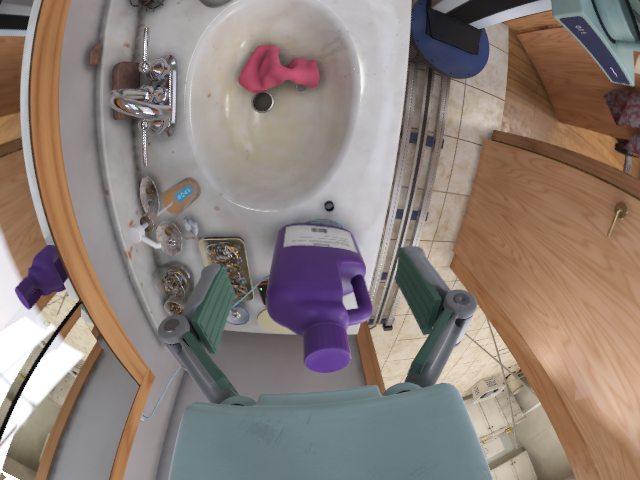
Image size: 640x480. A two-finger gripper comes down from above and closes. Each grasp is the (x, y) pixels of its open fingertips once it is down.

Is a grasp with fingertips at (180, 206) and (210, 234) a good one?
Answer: No

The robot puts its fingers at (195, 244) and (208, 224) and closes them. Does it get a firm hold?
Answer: No

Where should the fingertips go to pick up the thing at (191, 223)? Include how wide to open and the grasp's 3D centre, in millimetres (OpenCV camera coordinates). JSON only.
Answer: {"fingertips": [[185, 231], [201, 215]], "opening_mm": 57, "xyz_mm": [-269, -35, 472]}

